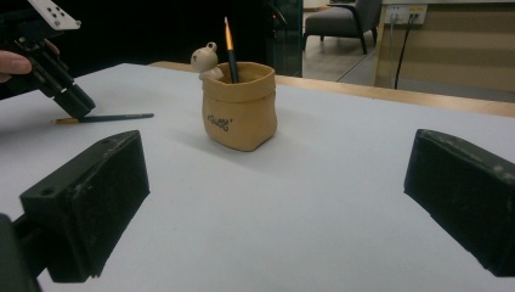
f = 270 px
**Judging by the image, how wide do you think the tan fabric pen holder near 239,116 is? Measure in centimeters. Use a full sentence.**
In reality, the tan fabric pen holder near 239,116 is 7.9 centimeters wide.

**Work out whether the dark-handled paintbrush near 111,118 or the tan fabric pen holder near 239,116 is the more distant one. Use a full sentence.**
In terms of distance to the camera, between the dark-handled paintbrush near 111,118 and the tan fabric pen holder near 239,116 the larger belongs to the dark-handled paintbrush.

